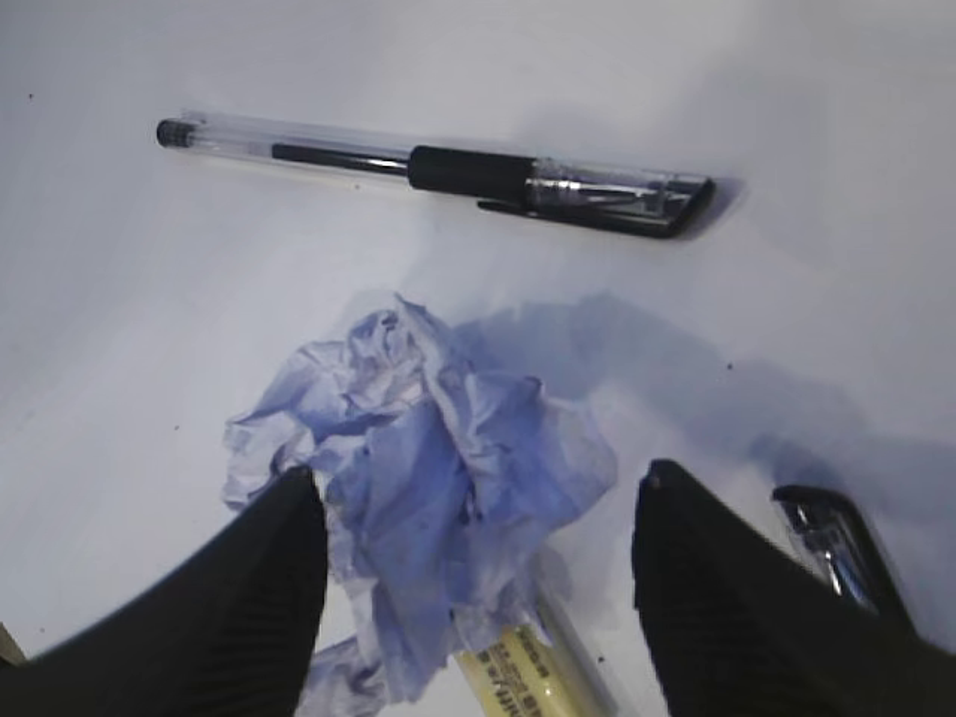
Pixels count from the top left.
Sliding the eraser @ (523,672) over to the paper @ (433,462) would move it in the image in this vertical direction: up.
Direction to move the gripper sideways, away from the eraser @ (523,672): left.
